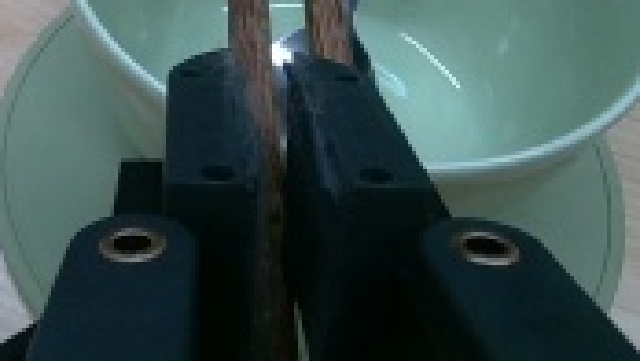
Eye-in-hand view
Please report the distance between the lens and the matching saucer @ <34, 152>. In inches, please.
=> 7.6
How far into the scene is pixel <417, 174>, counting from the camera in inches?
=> 3.2
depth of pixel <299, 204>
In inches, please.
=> 3.6
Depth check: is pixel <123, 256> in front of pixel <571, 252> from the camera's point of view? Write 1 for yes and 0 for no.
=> 1
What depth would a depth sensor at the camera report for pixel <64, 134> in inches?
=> 7.8
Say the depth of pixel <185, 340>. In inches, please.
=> 2.4
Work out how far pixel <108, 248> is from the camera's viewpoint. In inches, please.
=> 2.8
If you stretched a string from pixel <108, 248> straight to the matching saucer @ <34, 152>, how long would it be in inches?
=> 5.3
